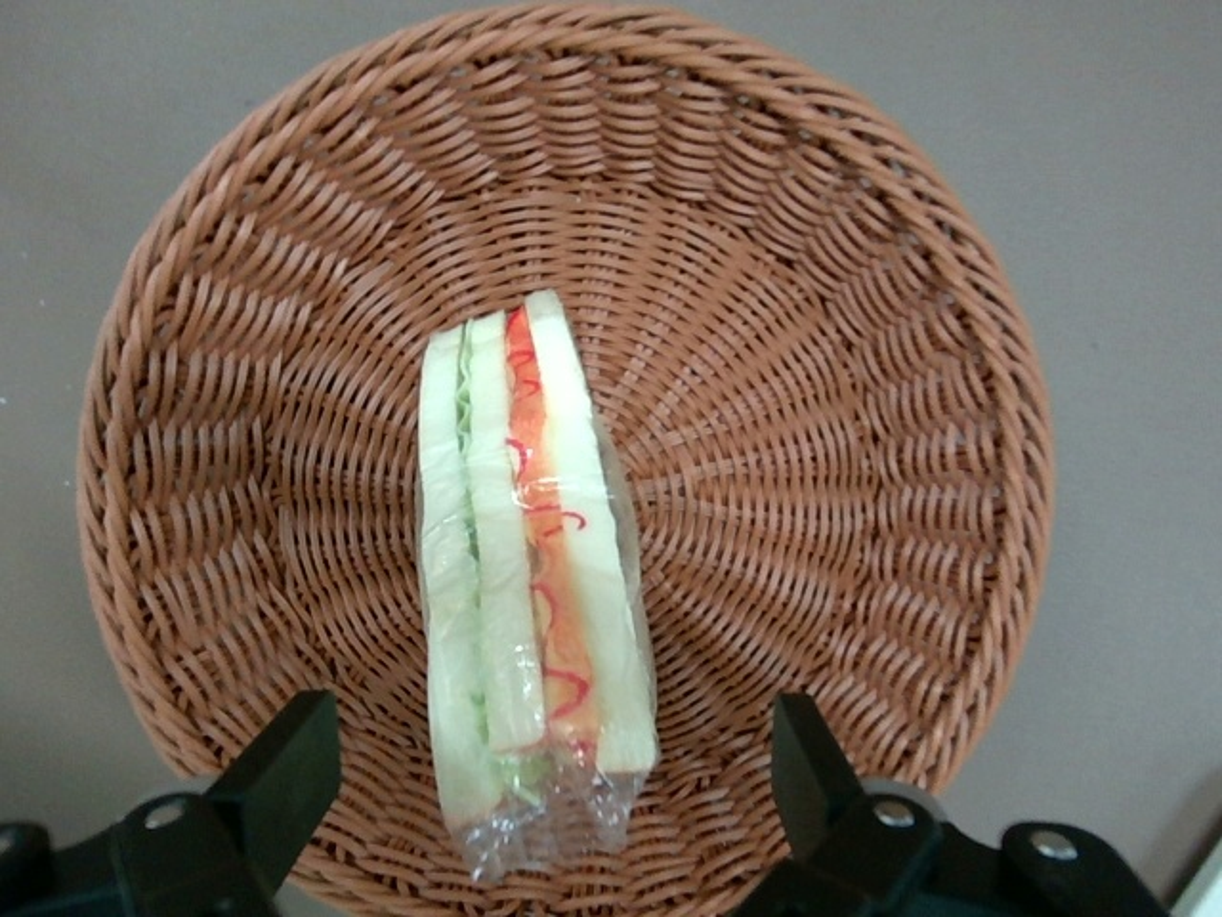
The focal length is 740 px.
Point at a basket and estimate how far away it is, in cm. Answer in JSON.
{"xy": [820, 325], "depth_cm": 25.9}
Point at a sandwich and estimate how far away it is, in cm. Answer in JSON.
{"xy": [531, 575], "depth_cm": 17.7}
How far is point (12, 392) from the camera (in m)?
0.268
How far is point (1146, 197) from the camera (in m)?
0.273
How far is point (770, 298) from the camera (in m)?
0.255
